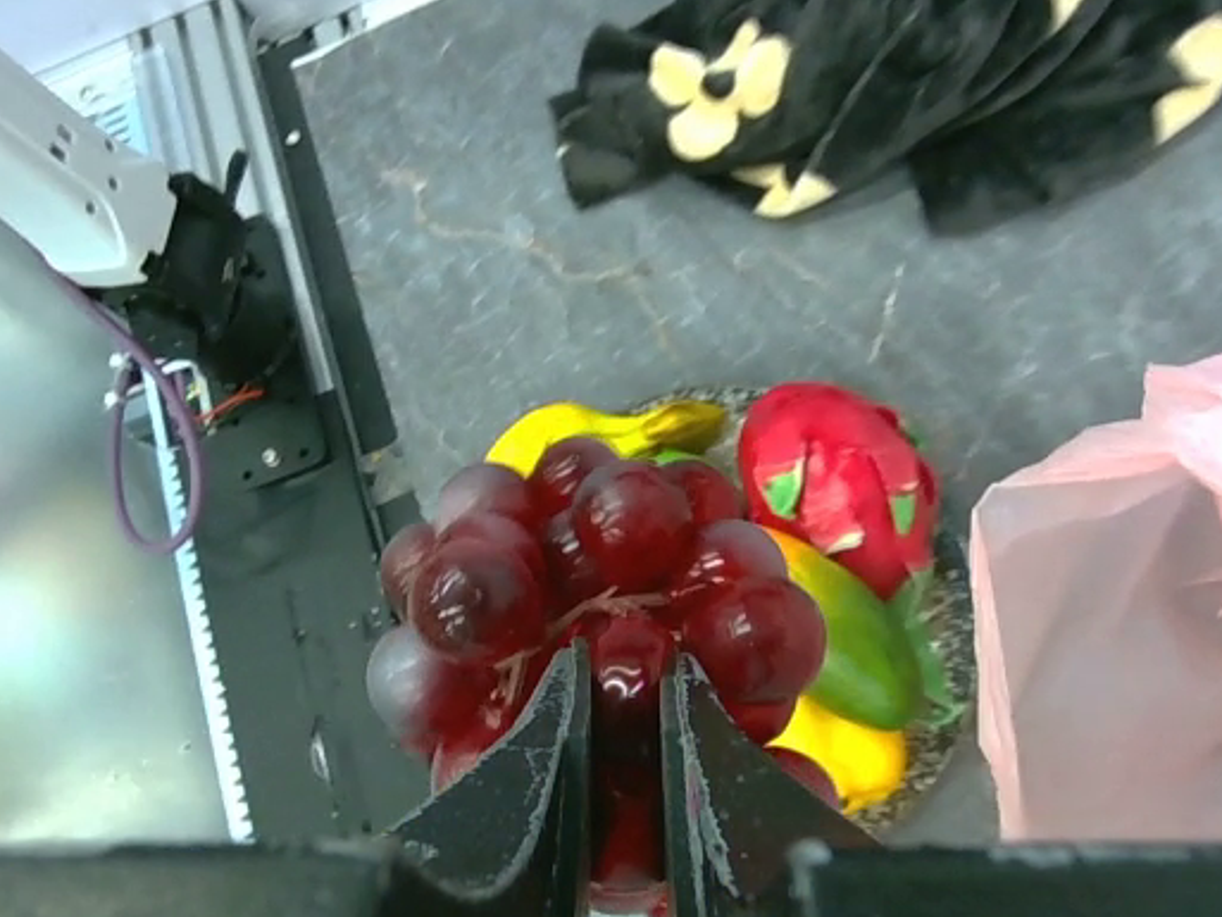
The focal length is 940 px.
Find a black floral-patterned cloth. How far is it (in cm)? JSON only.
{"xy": [934, 79], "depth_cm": 53.2}
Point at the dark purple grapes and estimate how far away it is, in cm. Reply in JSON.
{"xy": [580, 596], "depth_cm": 15.7}
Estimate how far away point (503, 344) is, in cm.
60.3
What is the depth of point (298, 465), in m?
0.593
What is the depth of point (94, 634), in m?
0.596
